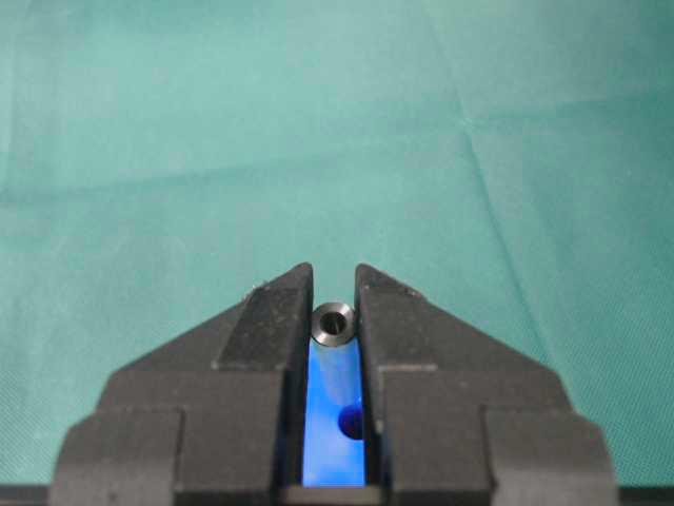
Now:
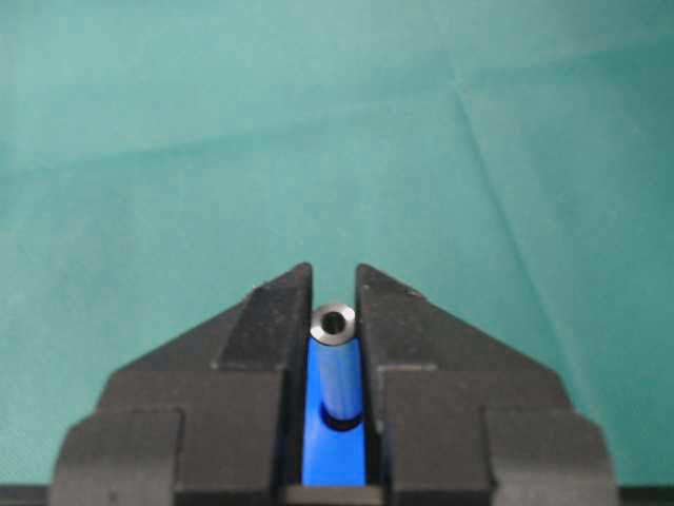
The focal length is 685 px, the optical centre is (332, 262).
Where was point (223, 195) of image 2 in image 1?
[250, 219]
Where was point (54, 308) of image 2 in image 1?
[94, 317]
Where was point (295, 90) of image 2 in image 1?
[317, 123]
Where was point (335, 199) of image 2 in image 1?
[352, 227]
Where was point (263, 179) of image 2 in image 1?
[287, 206]
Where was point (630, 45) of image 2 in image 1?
[626, 93]
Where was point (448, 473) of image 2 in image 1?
on the gripper
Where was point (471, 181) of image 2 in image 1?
[476, 215]
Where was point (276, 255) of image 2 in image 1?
hidden
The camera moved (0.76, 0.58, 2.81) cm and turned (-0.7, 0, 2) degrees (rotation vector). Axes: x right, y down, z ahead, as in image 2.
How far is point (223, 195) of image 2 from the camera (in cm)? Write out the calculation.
In image 1: (250, 219)
Lens distortion: small
Without the rotation = (250, 219) rotated by (0.7, 0, -2) degrees = (248, 213)
Parallax in x = 248 - 223 = 25 px
Pixels from centre = 248 - 332 = -84 px
Depth = (focal length * move right - pixels from centre * move ahead) / parallax = (685 * 0.76 - (-84) * 2.81) / 25 = (520.6 - (-236.04)) / 25 = 756.64 / 25 = 30.3 cm
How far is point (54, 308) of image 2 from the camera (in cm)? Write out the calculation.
In image 1: (94, 317)
Lens distortion: small
Without the rotation = (94, 317) rotated by (0.7, 0, -2) degrees = (96, 317)
Parallax in x = 96 - 54 = 42 px
Pixels from centre = 96 - 332 = -236 px
Depth = (focal length * move right - pixels from centre * move ahead) / parallax = (685 * 0.76 - (-236) * 2.81) / 42 = (520.6 - (-663.16)) / 42 = 1183.76 / 42 = 28.2 cm
